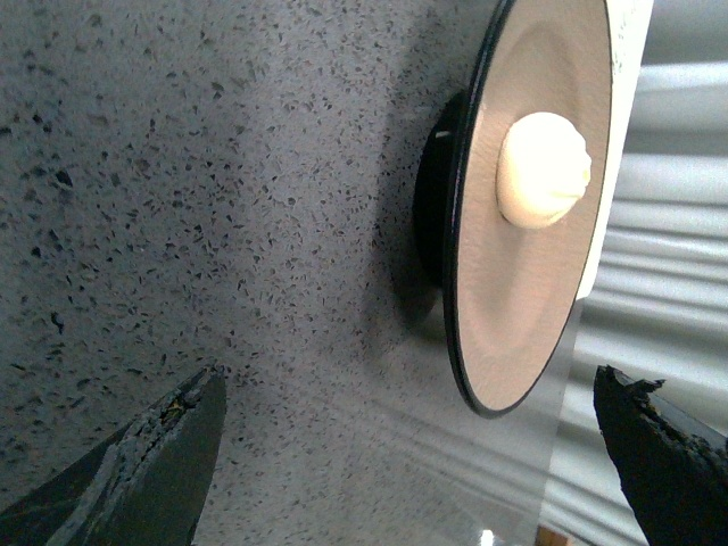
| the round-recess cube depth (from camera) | No round-recess cube visible |
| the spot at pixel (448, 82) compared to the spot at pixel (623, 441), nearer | The spot at pixel (623, 441) |
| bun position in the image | (543, 168) |
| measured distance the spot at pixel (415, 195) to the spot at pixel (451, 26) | 8.3 centimetres |
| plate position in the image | (535, 329) |
